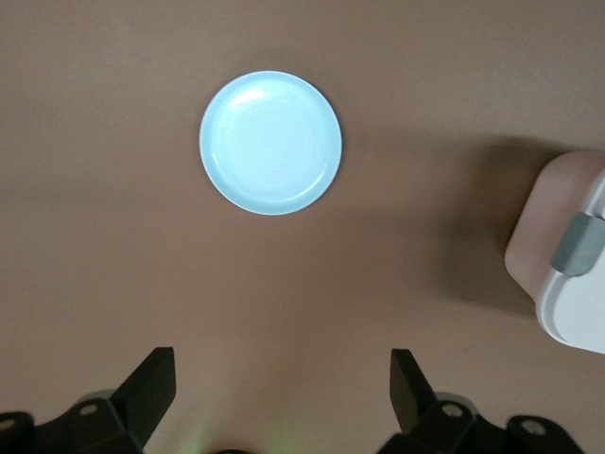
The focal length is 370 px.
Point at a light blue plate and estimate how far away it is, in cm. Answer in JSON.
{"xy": [271, 142], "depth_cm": 49.4}
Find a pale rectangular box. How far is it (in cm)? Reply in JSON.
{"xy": [567, 256], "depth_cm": 38.1}
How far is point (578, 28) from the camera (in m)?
0.452
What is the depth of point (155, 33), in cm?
45.6
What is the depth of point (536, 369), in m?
0.613
